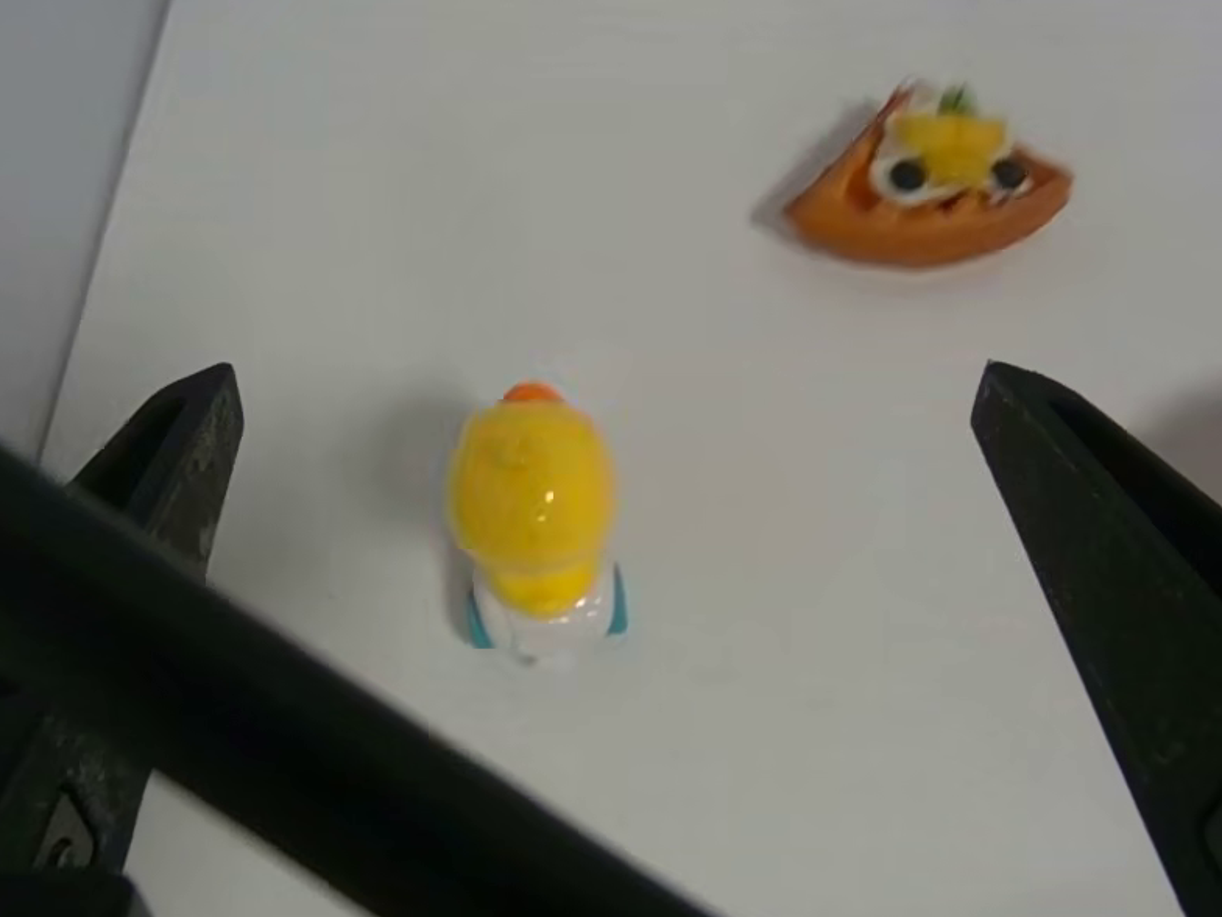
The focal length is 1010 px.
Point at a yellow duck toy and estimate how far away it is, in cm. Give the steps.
Pixel: (532, 495)
Edges: (452, 529), (613, 515)
Span in pixels = √((613 − 452)² + (529 − 515)²) = 162 px
True span ≈ 4.7 cm
Distance from the camera = focal length × true span ÷ span in pixels = 1010 × 4.7 ÷ 162 = 29.3 cm
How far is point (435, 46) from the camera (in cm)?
49.0
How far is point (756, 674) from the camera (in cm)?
36.6
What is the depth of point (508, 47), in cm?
48.7
